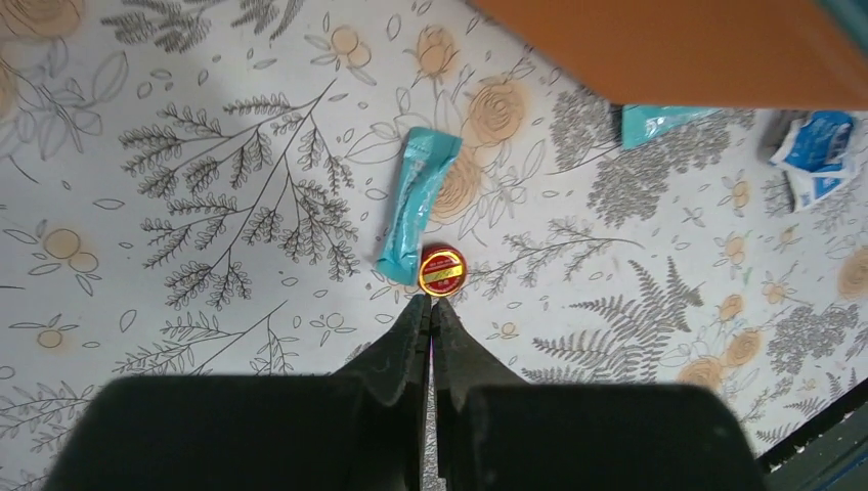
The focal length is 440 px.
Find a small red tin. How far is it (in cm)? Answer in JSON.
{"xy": [444, 265], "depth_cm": 21.6}
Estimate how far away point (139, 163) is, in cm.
17.2
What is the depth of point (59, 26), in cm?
15.4
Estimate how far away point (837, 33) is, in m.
0.090
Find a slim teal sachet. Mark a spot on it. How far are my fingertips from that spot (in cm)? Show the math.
Where the fingertips would meet: at (429, 305), depth ≈ 14.9 cm
Slim teal sachet: at (432, 148), depth ≈ 19.8 cm
Forward = object depth − fingertip depth = 19.8 − 14.9 = 4.9 cm
Right of the fingertips ≈ 0.1 cm
Down from the fingertips ≈ -6.4 cm
Distance = √(forward² + right² + down²) = √(4.9² + 0.1² + (-6.4)²) = 8.1 cm
